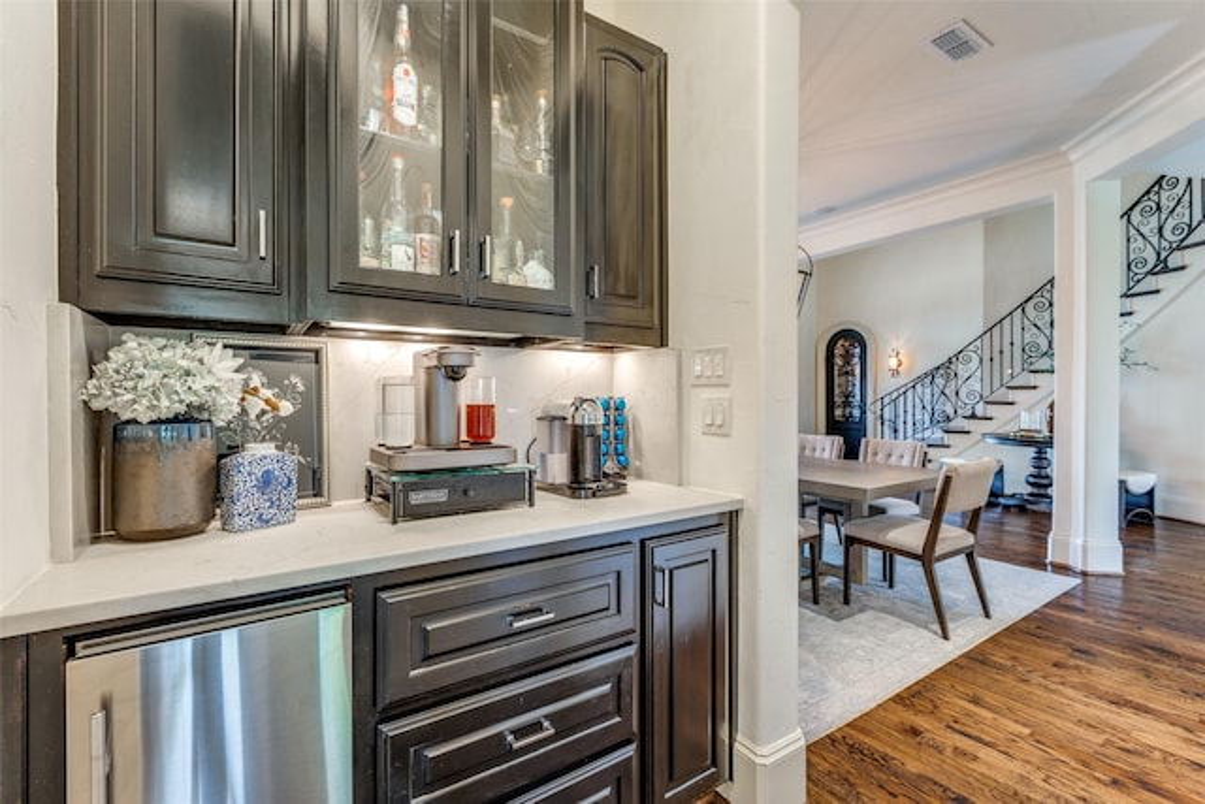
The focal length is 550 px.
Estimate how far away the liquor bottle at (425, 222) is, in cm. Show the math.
Edge pixels: (427, 181), (427, 274)
True size ≈ 26.0 cm
Size in the image = 274 − 181 = 93 px
Distance from the camera = focal length × true size / size in the image = 550 × 26.0 / 93 = 153.8 cm
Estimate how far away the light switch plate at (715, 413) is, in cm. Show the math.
Edge pixels: (716, 395), (716, 435)
True size ≈ 13.8 cm
Size in the image = 435 − 395 = 40 px
Distance from the camera = focal length × true size / size in the image = 550 × 13.8 / 40 = 189.8 cm
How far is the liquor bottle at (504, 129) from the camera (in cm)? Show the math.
Edge pixels: (504, 95), (504, 164)
True size ≈ 21.2 cm
Size in the image = 164 − 95 = 69 px
Distance from the camera = focal length × true size / size in the image = 550 × 21.2 / 69 = 169.0 cm
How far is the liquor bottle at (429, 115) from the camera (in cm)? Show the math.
Edge pixels: (430, 83), (429, 144)
True size ≈ 17.1 cm
Size in the image = √((430 − 429)² + (144 − 83)²) = 61 px
Distance from the camera = focal length × true size / size in the image = 550 × 17.1 / 61 = 154.2 cm
